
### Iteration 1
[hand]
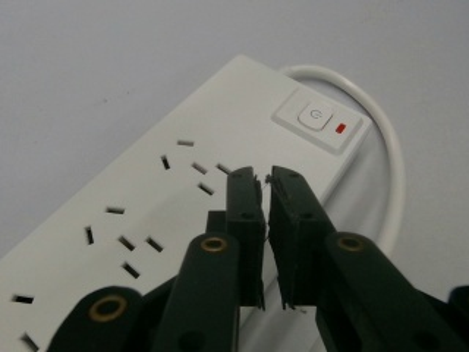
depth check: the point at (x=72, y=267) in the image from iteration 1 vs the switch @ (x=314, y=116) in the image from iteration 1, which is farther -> the switch @ (x=314, y=116) in the image from iteration 1

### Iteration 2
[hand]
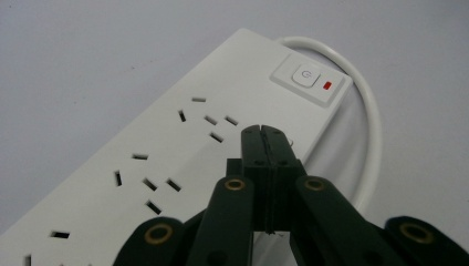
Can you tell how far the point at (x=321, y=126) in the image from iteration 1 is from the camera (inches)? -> about 6.0 in
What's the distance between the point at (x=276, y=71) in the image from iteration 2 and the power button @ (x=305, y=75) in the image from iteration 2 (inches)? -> about 0.7 in
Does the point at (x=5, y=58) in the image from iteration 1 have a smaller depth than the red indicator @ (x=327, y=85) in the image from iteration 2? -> no
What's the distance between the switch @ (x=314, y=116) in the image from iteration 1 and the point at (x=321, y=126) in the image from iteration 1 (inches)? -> about 0.3 in
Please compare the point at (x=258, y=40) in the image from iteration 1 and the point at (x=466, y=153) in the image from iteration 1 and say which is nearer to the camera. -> the point at (x=466, y=153) in the image from iteration 1
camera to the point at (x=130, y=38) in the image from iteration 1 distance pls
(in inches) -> about 9.0 in
